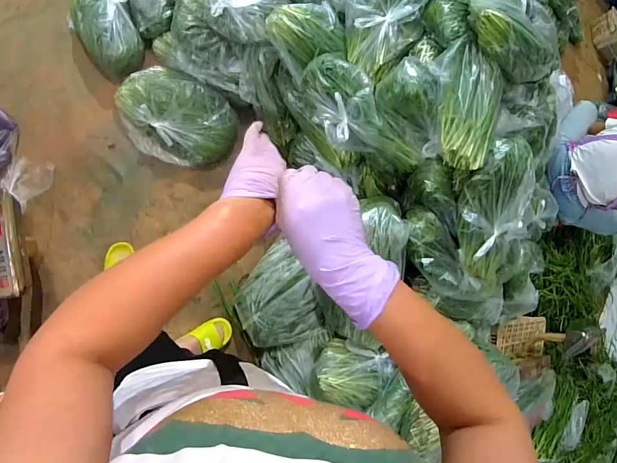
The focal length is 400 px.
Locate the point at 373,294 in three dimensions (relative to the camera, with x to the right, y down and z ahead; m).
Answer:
(0.055, 0.052, 0.325)

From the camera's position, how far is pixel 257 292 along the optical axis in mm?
1092

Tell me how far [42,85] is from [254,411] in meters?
1.230

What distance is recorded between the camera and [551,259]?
1.602 metres

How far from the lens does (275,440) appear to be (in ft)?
0.697

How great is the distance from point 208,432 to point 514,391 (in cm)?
113.5

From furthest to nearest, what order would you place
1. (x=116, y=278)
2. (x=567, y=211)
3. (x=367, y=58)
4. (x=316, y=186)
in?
(x=567, y=211) > (x=367, y=58) > (x=316, y=186) > (x=116, y=278)

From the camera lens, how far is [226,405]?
0.750 ft

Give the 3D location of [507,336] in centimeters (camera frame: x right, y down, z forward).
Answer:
(81.0, 42.2, 141.2)

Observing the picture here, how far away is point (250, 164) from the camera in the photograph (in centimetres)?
39.4

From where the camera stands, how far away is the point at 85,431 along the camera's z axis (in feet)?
0.625

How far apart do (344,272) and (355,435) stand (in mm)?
140

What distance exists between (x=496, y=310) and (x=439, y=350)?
1011 millimetres

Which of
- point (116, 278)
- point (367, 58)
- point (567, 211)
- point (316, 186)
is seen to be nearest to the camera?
point (116, 278)

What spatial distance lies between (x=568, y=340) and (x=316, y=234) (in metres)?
1.327

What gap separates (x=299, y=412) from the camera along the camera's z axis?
0.240m

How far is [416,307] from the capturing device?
32.2cm

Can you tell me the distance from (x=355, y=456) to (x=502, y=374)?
3.336 ft

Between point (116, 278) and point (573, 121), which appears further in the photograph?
point (573, 121)

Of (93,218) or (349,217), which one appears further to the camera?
(93,218)

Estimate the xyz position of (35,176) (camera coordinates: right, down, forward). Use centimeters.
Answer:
(-78.3, -15.2, 94.2)

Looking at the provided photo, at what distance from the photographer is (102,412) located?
22.7 cm

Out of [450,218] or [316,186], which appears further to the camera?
[450,218]
